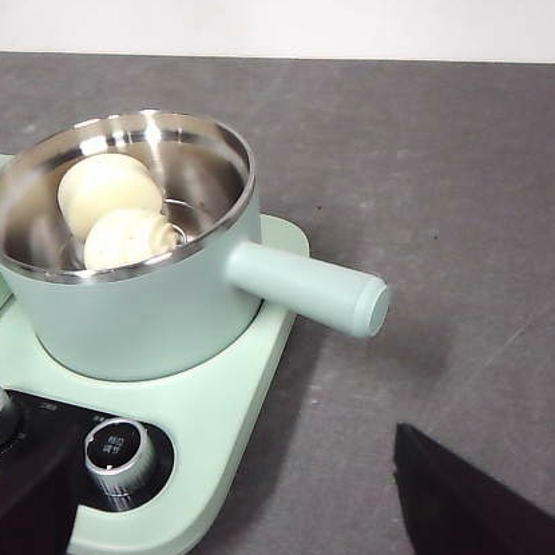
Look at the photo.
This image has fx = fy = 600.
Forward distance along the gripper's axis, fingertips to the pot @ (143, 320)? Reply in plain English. I'd say 18.4 centimetres.
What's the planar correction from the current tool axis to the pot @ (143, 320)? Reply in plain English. The gripper should go 4.9 centimetres left and 5.0 centimetres down.
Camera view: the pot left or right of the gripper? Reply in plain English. Going by the photo, left.
